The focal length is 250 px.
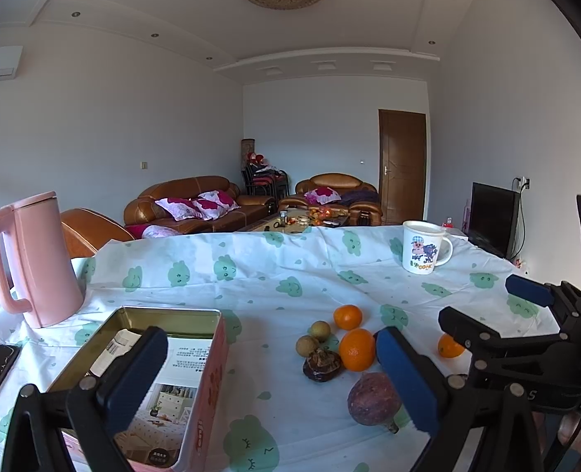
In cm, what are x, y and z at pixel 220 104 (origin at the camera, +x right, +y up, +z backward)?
(-119.2, 235.8, -392.3)

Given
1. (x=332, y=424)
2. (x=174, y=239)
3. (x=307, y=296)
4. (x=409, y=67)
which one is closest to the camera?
(x=332, y=424)

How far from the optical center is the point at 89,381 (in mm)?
56

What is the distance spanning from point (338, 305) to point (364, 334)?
0.13m

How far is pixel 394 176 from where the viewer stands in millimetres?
4167

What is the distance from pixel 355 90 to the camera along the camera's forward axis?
398.4cm

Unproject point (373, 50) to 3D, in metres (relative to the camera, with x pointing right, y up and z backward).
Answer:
(1.290, 2.804, -2.889)

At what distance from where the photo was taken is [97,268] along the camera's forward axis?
0.40 meters

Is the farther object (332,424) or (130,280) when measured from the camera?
(130,280)

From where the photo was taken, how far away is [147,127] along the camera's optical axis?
2.55 m

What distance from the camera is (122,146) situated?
2241mm

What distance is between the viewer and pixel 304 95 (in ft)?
13.99

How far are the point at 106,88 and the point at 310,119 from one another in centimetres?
345.7

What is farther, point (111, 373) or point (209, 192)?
point (209, 192)

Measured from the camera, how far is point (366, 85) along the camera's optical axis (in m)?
3.90

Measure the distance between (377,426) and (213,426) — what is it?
0.480 feet

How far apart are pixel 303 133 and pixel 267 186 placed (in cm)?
126.6

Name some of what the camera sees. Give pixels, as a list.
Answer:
- pink kettle (31,259)
- open pink tin (163,371)
